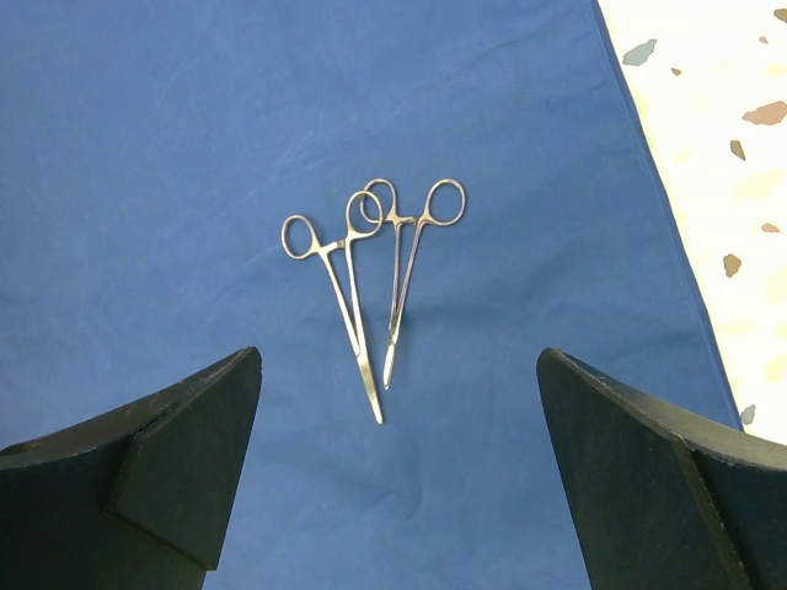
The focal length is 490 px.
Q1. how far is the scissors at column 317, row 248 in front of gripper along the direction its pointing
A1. In the pointing direction, the distance still to close between the jaws and the scissors at column 317, row 248 is 13.8 centimeters.

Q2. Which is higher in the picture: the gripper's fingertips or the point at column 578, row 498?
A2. In the picture, the gripper's fingertips appear higher than the point at column 578, row 498.

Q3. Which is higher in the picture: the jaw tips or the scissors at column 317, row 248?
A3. The scissors at column 317, row 248 is higher in the picture.

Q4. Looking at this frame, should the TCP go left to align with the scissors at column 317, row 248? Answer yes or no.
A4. yes

